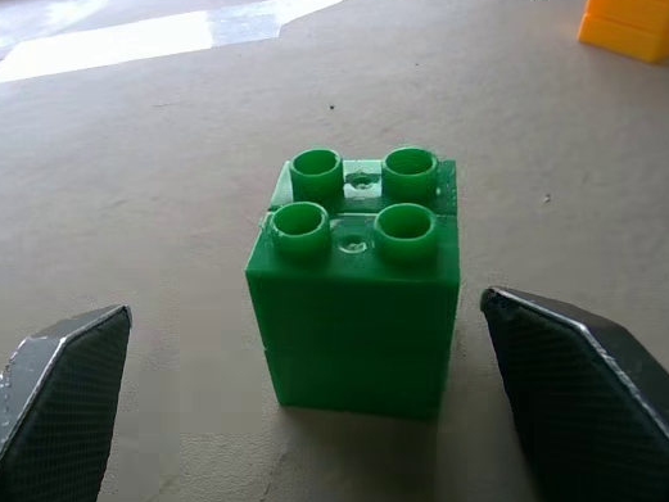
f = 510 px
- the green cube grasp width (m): 0.031
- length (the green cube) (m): 0.047
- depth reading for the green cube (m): 0.075
